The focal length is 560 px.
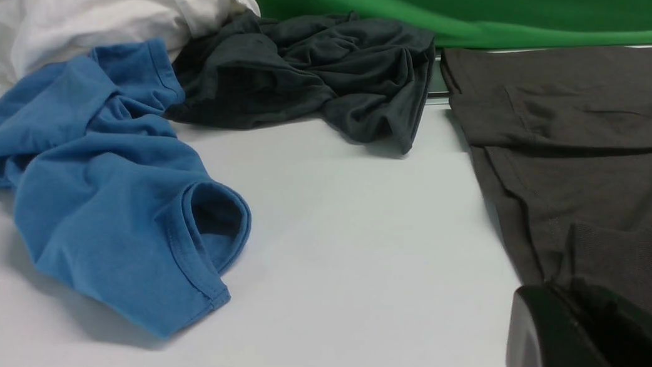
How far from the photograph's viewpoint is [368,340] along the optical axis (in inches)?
11.93

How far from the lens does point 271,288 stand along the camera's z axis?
1.118 ft

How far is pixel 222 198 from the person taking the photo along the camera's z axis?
0.37 meters

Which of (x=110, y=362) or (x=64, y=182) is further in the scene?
(x=64, y=182)

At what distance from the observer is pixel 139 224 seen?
337 mm

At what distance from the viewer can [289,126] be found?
51.2cm

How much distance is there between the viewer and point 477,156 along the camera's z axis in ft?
1.48

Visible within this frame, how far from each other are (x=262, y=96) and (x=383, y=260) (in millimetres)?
222

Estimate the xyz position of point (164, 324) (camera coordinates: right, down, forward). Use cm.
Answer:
(-8.5, 7.4, 30.3)

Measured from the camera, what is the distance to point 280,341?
30.7 cm

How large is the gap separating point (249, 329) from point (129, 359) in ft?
0.21

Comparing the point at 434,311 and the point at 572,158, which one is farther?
the point at 572,158

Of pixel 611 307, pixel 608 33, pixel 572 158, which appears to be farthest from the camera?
pixel 608 33

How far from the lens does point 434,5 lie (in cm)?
61.3

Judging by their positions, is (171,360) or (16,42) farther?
(16,42)

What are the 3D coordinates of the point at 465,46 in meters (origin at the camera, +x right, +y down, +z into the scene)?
(0.157, -0.154, 0.631)

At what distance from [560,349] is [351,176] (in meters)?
0.35

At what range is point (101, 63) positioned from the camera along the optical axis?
1.601 ft

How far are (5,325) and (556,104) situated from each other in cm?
45.3

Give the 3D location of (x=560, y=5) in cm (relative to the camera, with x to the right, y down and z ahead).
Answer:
(25.3, -19.1, 60.3)

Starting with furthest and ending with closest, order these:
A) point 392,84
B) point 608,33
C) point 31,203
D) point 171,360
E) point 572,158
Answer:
point 608,33 → point 392,84 → point 572,158 → point 31,203 → point 171,360

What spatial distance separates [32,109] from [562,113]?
1.419 ft

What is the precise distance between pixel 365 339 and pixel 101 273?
146 millimetres
